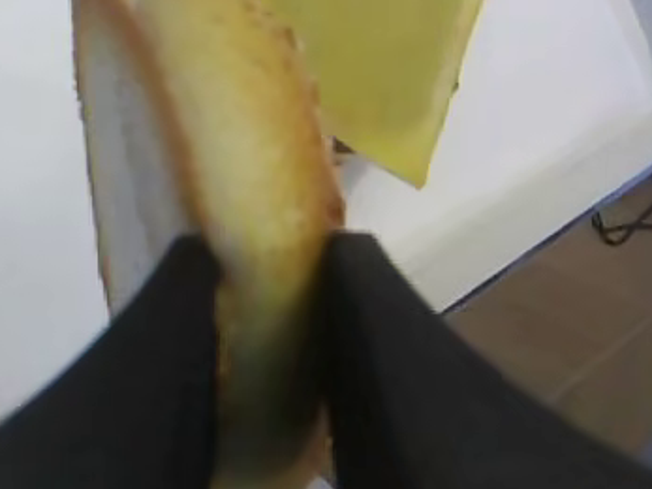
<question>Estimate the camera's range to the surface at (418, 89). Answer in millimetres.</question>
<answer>284 mm, roughly.</answer>
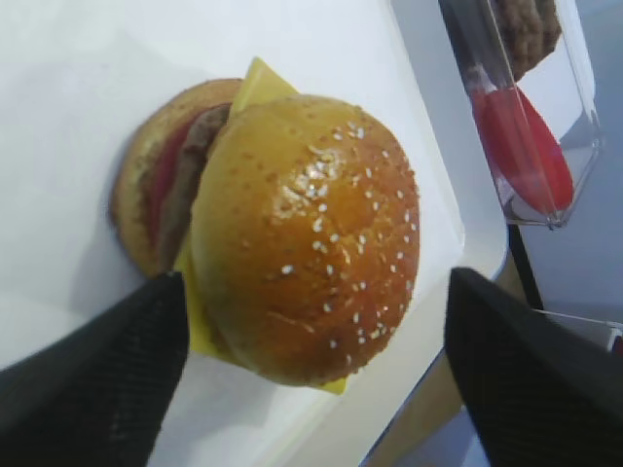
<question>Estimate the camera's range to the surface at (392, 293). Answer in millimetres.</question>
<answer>133 mm, roughly.</answer>
